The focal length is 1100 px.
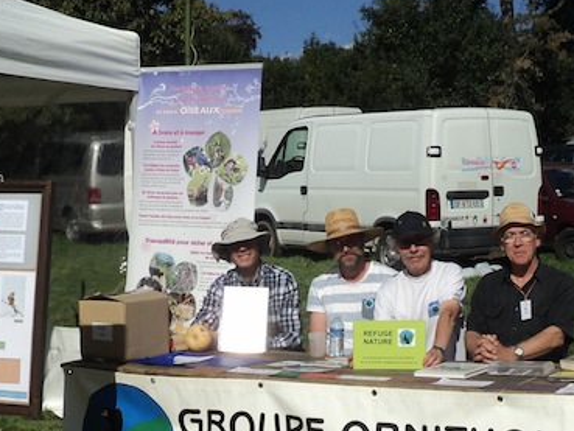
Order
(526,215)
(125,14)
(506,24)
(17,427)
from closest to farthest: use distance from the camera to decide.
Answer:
(526,215) < (17,427) < (125,14) < (506,24)

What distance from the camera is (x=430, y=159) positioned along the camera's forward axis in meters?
14.2

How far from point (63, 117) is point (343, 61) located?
1181 inches

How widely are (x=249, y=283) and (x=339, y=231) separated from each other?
2.17 ft

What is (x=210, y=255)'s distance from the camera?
766 centimetres

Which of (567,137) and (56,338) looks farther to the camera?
(567,137)

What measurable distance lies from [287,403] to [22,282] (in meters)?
1.16

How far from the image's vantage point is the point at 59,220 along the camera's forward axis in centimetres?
1029

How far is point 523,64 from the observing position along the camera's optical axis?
32.4 m

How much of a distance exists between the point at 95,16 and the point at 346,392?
2269 centimetres

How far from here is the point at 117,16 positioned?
25953 mm

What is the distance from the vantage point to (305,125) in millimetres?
16216

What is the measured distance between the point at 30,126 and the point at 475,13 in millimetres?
25829

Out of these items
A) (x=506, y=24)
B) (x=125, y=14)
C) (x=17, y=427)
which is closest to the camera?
(x=17, y=427)

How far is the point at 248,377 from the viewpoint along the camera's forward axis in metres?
4.71

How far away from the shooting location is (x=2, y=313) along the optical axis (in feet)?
14.6

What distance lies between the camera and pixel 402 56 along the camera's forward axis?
34.1 m

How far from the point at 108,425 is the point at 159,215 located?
3.01 meters

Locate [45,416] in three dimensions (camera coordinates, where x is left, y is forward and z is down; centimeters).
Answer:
(159, 746, 134)

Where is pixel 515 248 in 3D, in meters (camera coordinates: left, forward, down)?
(-1.13, 5.36, 0.16)

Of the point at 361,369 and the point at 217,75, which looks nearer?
the point at 361,369

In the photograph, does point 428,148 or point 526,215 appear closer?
point 526,215

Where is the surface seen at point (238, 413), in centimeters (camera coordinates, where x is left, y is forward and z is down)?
(21, 470, 85)
